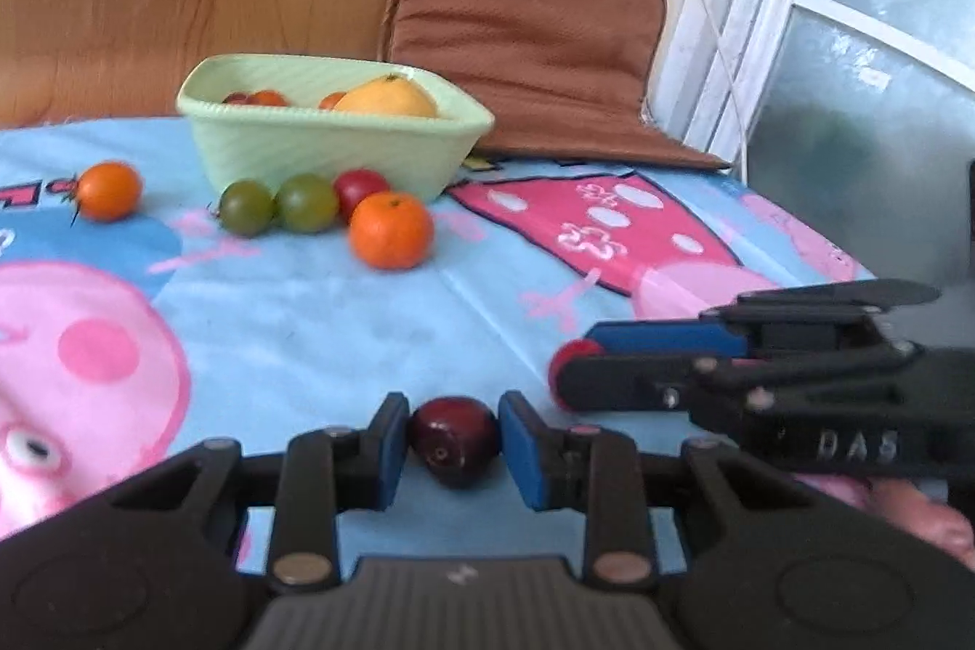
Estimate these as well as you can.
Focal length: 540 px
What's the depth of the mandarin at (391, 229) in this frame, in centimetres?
23.1 centimetres
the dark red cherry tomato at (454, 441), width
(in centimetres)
2.5 centimetres
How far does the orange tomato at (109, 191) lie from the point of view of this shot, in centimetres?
21.7 centimetres
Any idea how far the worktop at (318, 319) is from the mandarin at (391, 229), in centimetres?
5.2 centimetres
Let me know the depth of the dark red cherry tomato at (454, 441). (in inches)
5.7 inches
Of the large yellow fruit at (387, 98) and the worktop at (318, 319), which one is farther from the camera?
the large yellow fruit
